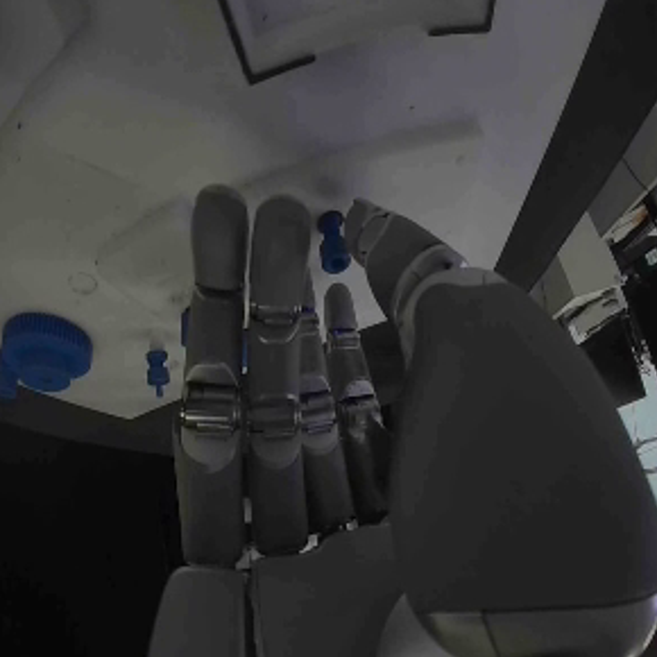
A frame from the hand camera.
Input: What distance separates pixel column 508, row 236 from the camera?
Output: 7.7 inches
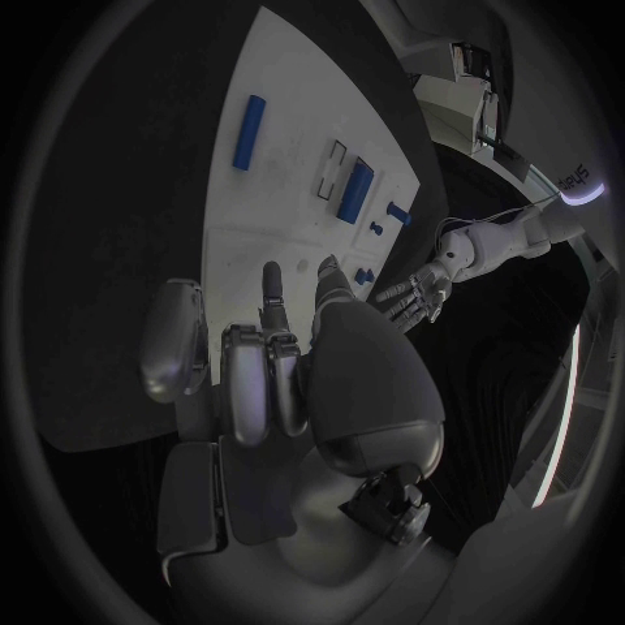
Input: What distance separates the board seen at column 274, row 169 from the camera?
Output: 6.1 inches
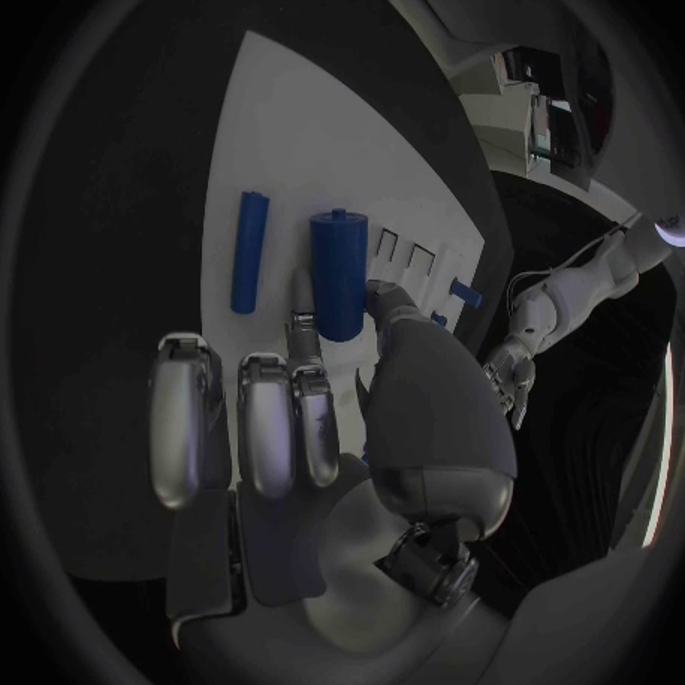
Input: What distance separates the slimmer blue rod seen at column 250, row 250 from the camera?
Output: 3.6 inches
